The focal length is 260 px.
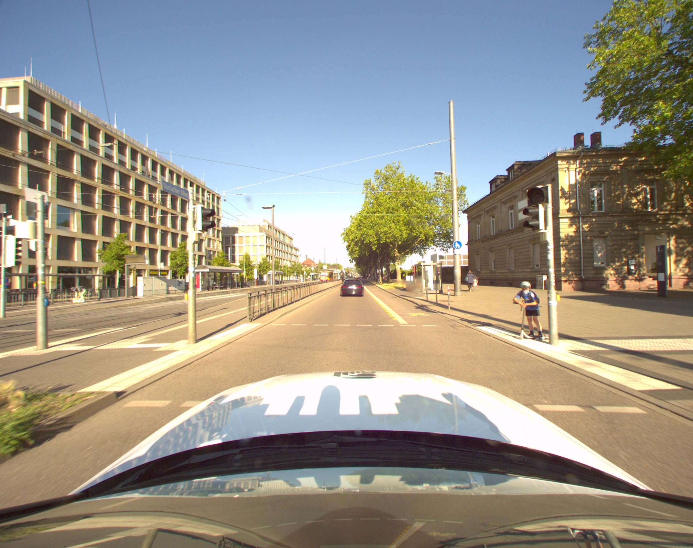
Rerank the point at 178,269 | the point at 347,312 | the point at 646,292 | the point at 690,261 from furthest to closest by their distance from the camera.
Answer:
the point at 178,269 → the point at 690,261 → the point at 646,292 → the point at 347,312

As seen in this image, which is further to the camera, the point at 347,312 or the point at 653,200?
the point at 653,200

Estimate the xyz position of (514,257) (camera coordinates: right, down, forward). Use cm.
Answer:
(1553, -137, 2474)

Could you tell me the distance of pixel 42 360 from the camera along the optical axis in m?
5.06

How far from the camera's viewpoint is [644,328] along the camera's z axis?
271 inches

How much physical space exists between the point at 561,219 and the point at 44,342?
26465 millimetres

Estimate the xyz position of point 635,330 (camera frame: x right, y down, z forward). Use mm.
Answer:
(7437, 1500, 6783)

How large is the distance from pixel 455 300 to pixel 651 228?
51.9ft

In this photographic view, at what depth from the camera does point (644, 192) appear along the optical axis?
20.1m

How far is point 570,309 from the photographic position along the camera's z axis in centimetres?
1067

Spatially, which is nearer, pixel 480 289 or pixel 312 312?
pixel 312 312

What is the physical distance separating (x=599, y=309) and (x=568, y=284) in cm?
975

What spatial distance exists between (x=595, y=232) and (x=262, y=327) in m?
23.0

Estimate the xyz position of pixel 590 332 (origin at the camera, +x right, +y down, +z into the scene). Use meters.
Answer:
(6.19, 1.53, 6.71)

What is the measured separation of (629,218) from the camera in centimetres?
1828

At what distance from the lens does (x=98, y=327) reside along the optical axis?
9108 mm

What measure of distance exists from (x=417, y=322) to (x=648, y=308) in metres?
9.55

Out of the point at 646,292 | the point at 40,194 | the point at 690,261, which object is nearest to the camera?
the point at 40,194

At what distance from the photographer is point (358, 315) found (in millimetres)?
10114

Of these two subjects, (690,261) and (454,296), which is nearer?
(454,296)

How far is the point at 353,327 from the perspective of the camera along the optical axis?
7.67 meters

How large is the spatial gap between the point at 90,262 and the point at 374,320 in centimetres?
4538

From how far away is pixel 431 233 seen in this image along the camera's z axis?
115 ft
